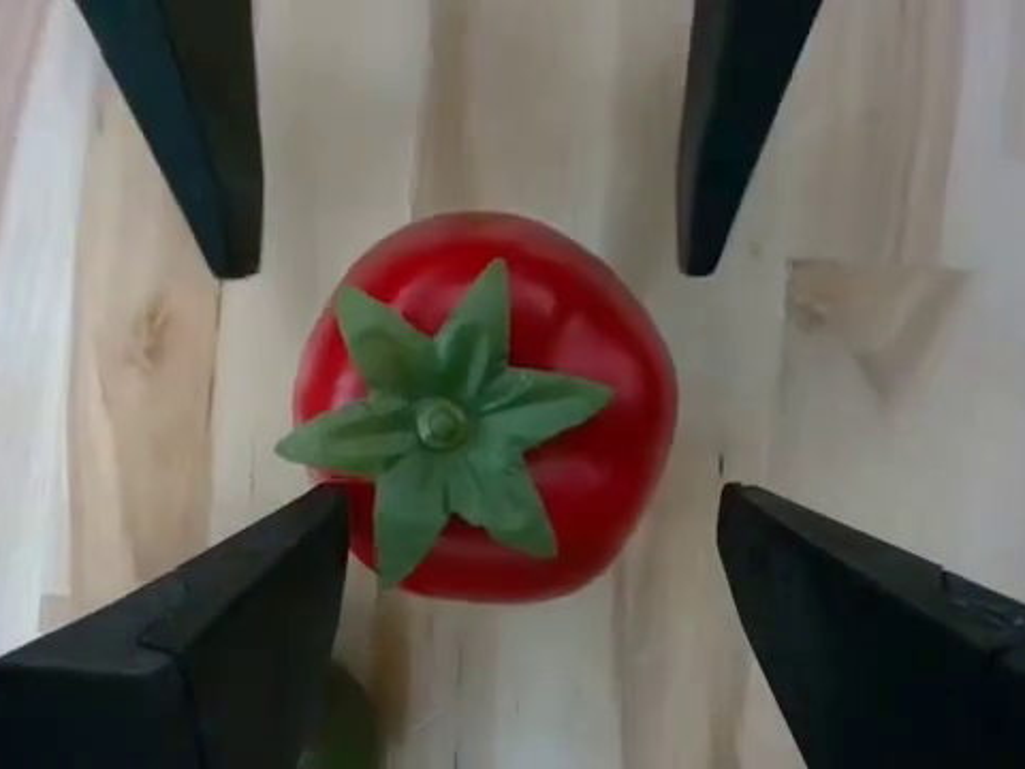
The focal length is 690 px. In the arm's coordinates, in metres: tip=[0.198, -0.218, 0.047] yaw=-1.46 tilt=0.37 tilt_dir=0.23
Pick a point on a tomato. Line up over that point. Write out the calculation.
Tomato: at (477, 406)
Spot straight below the gripper: (537, 511)
Error right in the image: about -0.009 m
Error up in the image: about 0.016 m
Image right, in the arm's axes = (cos(yaw), sin(yaw)) = (cos(-1.46), sin(-1.46)) = (0.111, -0.994)
Image up, in the arm's axes = (-sin(yaw), cos(yaw)) = (0.994, 0.111)
Move = error right * image right + error up * image up = -0.009 * (0.111, -0.994) + 0.016 * (0.994, 0.111) = (0.015, 0.011) m
Goal = tip + move = (0.198, -0.218) + (0.015, 0.011) = (0.213, -0.207) m
Distance to move = sqrt(0.015^2 + 0.011^2) = 0.019 m
Lined up already (within 0.02 m)? 0.019 < 0.02, so yes
